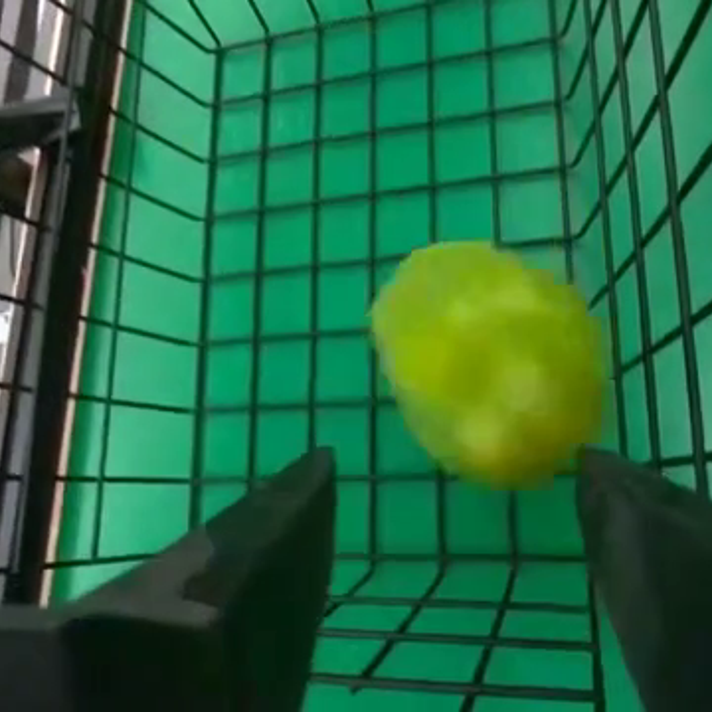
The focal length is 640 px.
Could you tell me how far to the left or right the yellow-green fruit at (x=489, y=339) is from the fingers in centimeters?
0.6 cm to the right.
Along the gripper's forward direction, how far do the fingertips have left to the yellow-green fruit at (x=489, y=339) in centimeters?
Approximately 1.9 cm.
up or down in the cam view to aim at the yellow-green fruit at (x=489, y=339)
Up.
